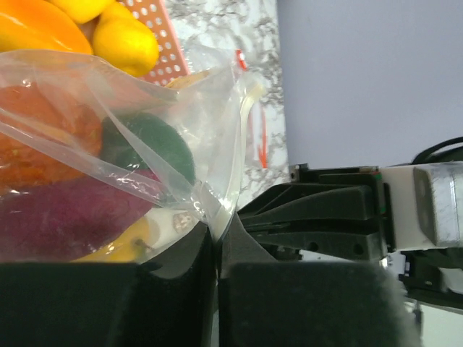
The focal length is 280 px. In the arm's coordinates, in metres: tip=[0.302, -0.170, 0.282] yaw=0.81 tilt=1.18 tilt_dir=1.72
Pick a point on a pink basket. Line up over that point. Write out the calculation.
Pink basket: pixel (150, 12)
Going straight down, the gripper lands at: (17, 188)
Error right in the picture ~ 0.123 m
Error up in the picture ~ 0.213 m
Picture right, in the arm's axes = (cos(yaw), sin(yaw)) = (cos(0.81), sin(0.81)) = (0.689, 0.724)
Picture up, in the arm's axes = (-sin(yaw), cos(yaw)) = (-0.724, 0.689)
Move = error right * picture right + error up * picture up = 0.123 * (0.689, 0.724) + 0.213 * (-0.724, 0.689) = (-0.069, 0.236) m
New position = tip + move = (0.302, -0.170) + (-0.069, 0.236) = (0.233, 0.066) m
Distance to move = sqrt((-0.069)**2 + 0.236**2) = 0.246 m
Lined up to begin with (within 0.02 m)? 0.246 >= 0.02, so no
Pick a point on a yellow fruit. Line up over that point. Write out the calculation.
Yellow fruit: pixel (123, 41)
Going straight down, the gripper lands at: (17, 188)
Error right in the picture ~ 0.085 m
Error up in the picture ~ 0.165 m
Picture right, in the arm's axes = (cos(yaw), sin(yaw)) = (cos(0.81), sin(0.81)) = (0.689, 0.724)
Picture up, in the arm's axes = (-sin(yaw), cos(yaw)) = (-0.724, 0.689)
Move = error right * picture right + error up * picture up = 0.085 * (0.689, 0.724) + 0.165 * (-0.724, 0.689) = (-0.061, 0.175) m
New position = tip + move = (0.302, -0.170) + (-0.061, 0.175) = (0.241, 0.005) m
Distance to move = sqrt((-0.061)**2 + 0.175**2) = 0.185 m
Lined up to begin with (within 0.02 m)? 0.185 >= 0.02, so no
